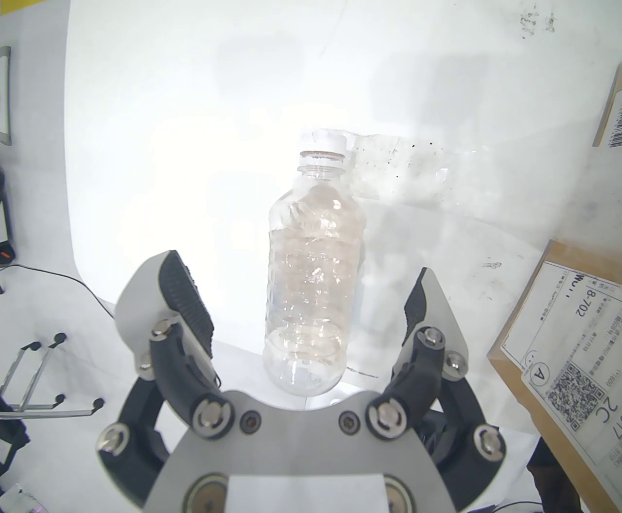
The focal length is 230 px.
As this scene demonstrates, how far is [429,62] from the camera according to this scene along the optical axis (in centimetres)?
14.8

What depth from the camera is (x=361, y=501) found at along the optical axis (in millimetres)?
44

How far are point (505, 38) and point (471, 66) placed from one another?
29mm

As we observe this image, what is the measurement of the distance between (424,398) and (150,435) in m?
0.084

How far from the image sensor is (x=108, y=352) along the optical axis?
4.108 ft

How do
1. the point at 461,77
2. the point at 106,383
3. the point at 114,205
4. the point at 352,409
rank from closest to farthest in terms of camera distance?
1. the point at 352,409
2. the point at 461,77
3. the point at 114,205
4. the point at 106,383

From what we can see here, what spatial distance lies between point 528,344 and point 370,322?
11.2 cm

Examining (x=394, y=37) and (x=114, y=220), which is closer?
(x=394, y=37)

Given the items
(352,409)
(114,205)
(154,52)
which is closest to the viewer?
(352,409)

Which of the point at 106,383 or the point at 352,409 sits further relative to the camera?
the point at 106,383

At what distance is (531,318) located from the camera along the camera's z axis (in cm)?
15.5

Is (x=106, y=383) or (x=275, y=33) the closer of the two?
(x=275, y=33)

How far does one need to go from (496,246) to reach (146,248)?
32.1cm

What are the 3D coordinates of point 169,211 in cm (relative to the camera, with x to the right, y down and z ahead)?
(-13.0, -4.7, 22.3)

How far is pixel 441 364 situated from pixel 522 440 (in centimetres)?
79.7

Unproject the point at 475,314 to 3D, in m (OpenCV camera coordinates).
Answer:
(0.142, 0.045, 0.185)

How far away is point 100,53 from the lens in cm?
19.8

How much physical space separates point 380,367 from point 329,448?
0.188 m

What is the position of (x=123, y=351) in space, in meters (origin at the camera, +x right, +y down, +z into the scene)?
(-0.983, 0.506, 1.220)

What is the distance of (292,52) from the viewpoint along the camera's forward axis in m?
0.165

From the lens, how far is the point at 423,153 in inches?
6.44

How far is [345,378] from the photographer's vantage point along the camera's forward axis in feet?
0.754

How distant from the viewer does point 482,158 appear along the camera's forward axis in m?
0.156
